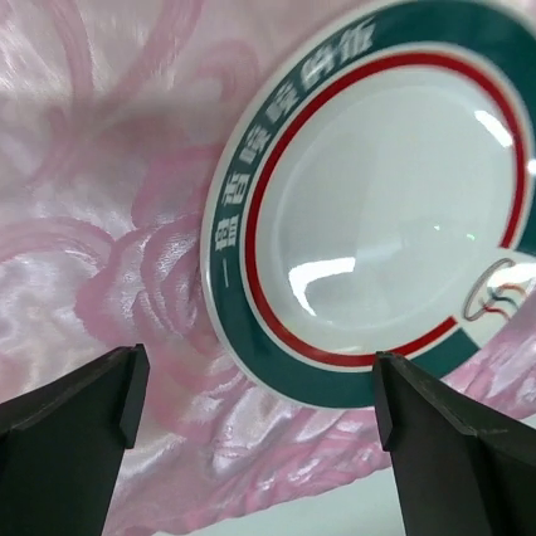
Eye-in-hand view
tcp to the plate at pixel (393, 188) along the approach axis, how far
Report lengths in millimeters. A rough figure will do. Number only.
108

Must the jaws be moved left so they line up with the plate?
no

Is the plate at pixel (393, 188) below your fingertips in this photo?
no

